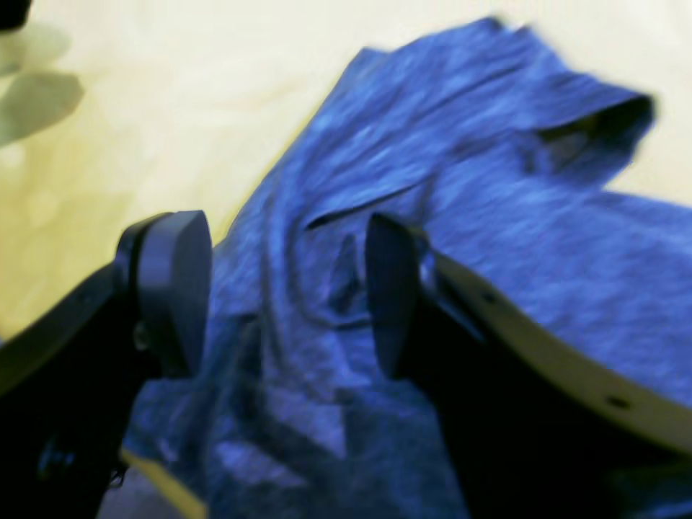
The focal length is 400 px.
The spot at pixel (628,41) lies at roughly 167 millimetres from the camera.
A straight line from the spot at pixel (281,106) to the spot at pixel (99,132) would be 79 millimetres long.
The estimated distance from the spot at pixel (47,251) to the spot at pixel (189,66) is 99 millimetres.
The estimated depth of the spot at pixel (99,52) from the camera is 160 millimetres.
The spot at pixel (682,59) is at a depth of 167 millimetres.
The spot at pixel (47,251) sits 157 millimetres from the camera.
